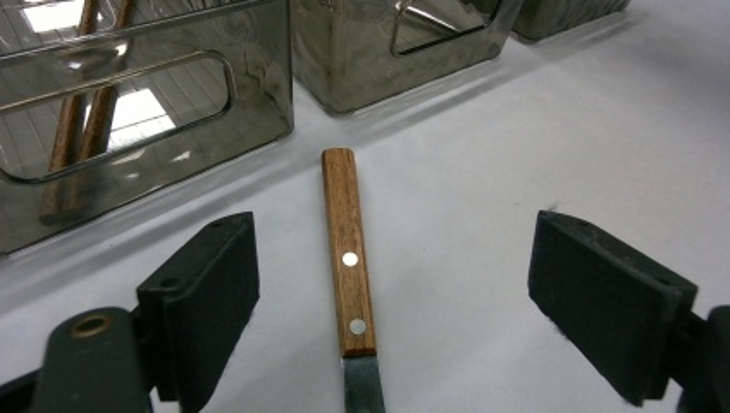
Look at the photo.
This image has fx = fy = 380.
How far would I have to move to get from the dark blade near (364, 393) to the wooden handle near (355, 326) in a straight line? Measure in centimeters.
Roughly 2.3cm
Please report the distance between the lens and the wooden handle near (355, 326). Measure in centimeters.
Roughly 13.8cm
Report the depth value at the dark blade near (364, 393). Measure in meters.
Roughly 0.131m
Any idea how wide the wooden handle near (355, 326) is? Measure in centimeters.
Roughly 1.3cm
